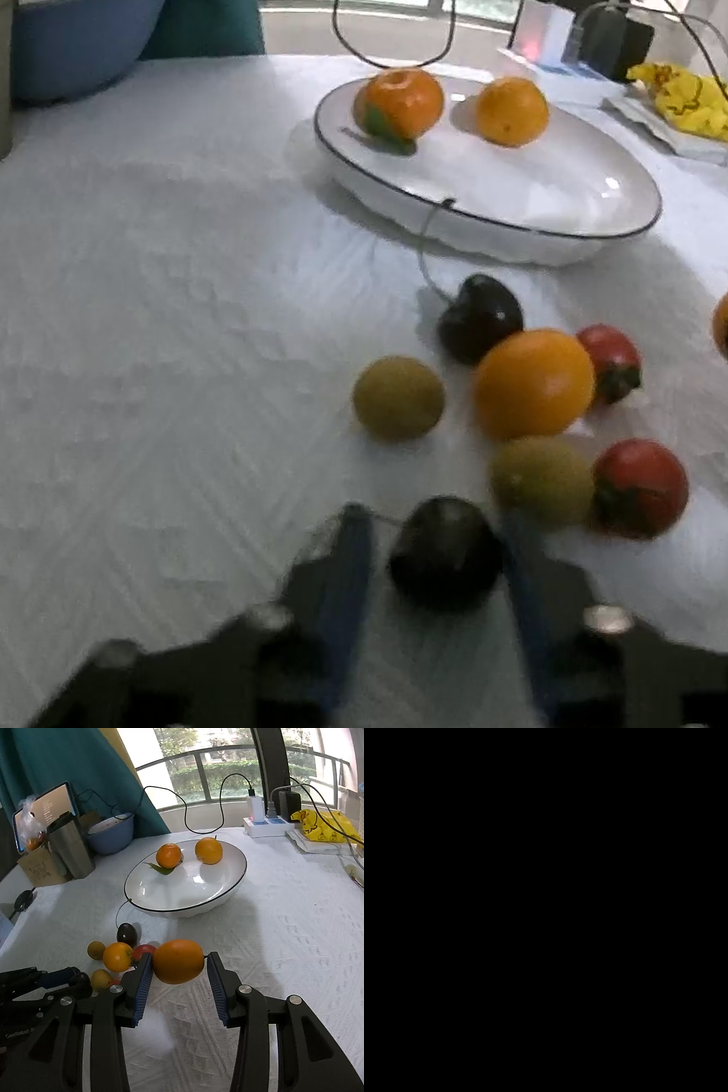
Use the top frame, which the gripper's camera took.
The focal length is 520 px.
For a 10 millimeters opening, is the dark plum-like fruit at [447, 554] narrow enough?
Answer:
Nope.
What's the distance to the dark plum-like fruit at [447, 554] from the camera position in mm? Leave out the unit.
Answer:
108
